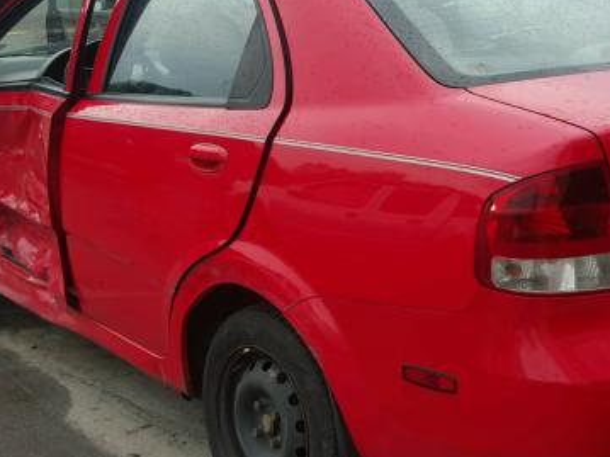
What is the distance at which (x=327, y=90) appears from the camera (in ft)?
9.22

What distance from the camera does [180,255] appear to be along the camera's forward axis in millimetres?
3218

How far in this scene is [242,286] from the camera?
296 centimetres

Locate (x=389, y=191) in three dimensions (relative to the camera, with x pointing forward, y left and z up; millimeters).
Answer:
(2528, -200, 88)

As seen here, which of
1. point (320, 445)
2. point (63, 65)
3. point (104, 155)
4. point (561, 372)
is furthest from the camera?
point (63, 65)

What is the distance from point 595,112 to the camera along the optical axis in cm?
240

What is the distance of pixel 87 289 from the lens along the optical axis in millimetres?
3848

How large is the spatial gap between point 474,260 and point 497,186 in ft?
0.56

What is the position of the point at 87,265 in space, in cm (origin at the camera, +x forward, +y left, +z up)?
(381, 75, -13)

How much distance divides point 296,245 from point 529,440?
777mm

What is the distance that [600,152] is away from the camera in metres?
2.30

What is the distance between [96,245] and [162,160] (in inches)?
22.8

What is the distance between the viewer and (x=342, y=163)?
2656 millimetres

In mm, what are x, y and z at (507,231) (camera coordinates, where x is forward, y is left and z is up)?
(2313, -438, -8)

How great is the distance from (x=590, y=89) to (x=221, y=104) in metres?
1.09

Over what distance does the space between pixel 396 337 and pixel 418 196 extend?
1.10 ft

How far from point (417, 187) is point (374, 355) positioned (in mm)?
419

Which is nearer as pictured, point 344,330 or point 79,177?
point 344,330

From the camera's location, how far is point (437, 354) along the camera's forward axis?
243cm

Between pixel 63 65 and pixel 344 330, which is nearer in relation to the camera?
pixel 344 330

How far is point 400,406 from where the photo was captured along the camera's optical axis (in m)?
2.54

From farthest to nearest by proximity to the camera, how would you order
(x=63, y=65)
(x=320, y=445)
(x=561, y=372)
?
(x=63, y=65), (x=320, y=445), (x=561, y=372)

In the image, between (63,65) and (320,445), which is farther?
(63,65)
